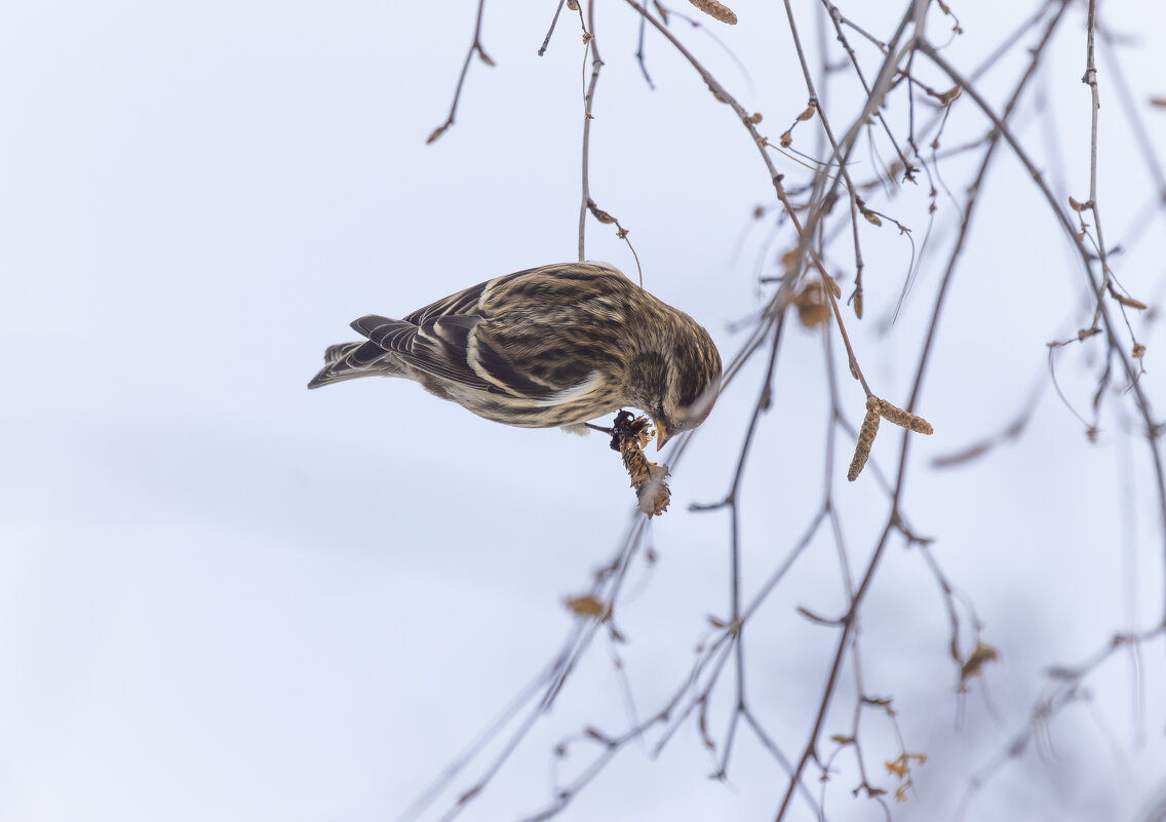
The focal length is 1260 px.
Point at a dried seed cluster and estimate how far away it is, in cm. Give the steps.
Pixel: (642, 464)
Edge pixels: (620, 412), (660, 513)
Span in pixels = sqrt((660 - 620)^2 + (513 - 412)^2) = 109 px
True span: about 2.8 cm
Depth = focal length * true span / span in pixels = 1260 * 2.8 / 109 = 32.4 cm
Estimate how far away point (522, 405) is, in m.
0.38
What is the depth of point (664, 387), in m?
0.36
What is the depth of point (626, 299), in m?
0.39
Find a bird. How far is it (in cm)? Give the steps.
Pixel: (546, 350)
Edge pixels: (328, 347), (717, 360)
Span in pixels = sqrt((717 - 328)^2 + (360 - 347)^2) = 389 px
True span: about 11.7 cm
Depth = focal length * true span / span in pixels = 1260 * 11.7 / 389 = 37.9 cm
